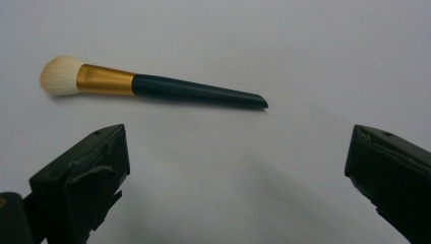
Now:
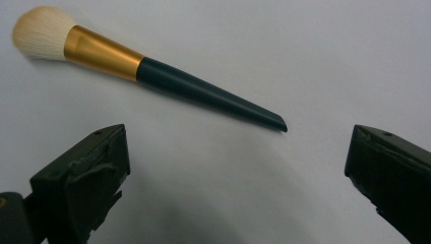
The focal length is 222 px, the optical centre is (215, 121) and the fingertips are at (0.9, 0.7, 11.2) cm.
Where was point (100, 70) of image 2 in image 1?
[104, 93]
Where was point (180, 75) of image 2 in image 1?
[166, 80]
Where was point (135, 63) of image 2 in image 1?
[130, 78]
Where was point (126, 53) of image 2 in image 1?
[122, 73]
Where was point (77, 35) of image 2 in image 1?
[85, 69]
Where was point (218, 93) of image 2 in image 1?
[201, 87]
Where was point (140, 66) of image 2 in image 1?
[134, 80]
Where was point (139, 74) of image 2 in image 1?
[134, 86]
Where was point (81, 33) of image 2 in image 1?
[88, 67]
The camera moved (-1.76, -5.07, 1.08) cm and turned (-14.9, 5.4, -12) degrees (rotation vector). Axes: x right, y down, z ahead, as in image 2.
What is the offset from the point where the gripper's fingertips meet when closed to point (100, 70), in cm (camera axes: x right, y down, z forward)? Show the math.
Same point in image 1: (104, 93)
Lens distortion: small
With the camera's turn undone = (104, 93) rotated by (14.9, -5.4, 12) degrees = (81, -1)
Parallax in y = -1 - 70 = -71 px
Pixels from centre = -1 - 121 = -122 px
Depth = (focal length · move down - pixels from centre · move ahead) / parallax = (222 · (-5.07) - (-122) · 1.08) / (-71) = (-1125.54 - (-131.76)) / (-71) = -993.78 / (-71) = 14.0 cm
Right of the camera = (x - centre x) · depth / focal length = (100 - 215) · 14.0 / 222 = -7.3 cm
Down from the camera = (y - centre y) · depth / focal length = (70 - 121) · 14.0 / 222 = -3.2 cm
From the fingertips = (right, down, depth) - fingertips = (-7.3, -3.2, 14.0) - (0.9, 0.7, 11.2) = (-8.2, -3.9, 2.8) cm
Between the fingers? no
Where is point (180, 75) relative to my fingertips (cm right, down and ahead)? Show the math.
Same point in image 1: (166, 80)
Lens distortion: small
With the camera's turn undone = (166, 80) rotated by (14.9, -5.4, 12) degrees = (155, 1)
Parallax in y = 1 - 75 = -74 px
Pixels from centre = 1 - 121 = -120 px
Depth = (focal length · move down - pixels from centre · move ahead) / parallax = (222 · (-5.07) - (-120) · 1.08) / (-74) = (-1125.54 - (-129.6)) / (-74) = -995.94 / (-74) = 13.5 cm
Right of the camera = (x - centre x) · depth / focal length = (180 - 215) · 13.5 / 222 = -2.1 cm
Down from the camera = (y - centre y) · depth / focal length = (75 - 121) · 13.5 / 222 = -2.8 cm
From the fingertips = (right, down, depth) - fingertips = (-2.1, -2.8, 13.5) - (0.9, 0.7, 11.2) = (-3.0, -3.5, 2.3) cm
Between the fingers? no
